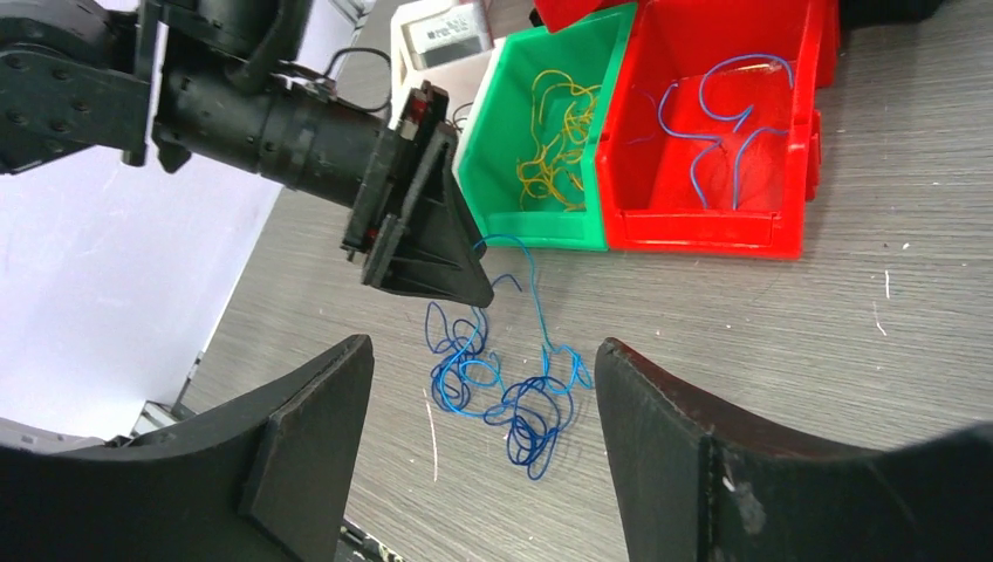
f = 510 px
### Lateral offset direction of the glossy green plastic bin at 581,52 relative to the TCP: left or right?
Right

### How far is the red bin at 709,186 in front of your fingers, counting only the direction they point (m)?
Around 0.204 m

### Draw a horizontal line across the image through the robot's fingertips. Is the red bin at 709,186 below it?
No

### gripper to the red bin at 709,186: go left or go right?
Right

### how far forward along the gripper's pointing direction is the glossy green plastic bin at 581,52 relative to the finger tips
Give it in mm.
Around 337 mm

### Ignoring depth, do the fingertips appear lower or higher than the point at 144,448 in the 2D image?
Higher

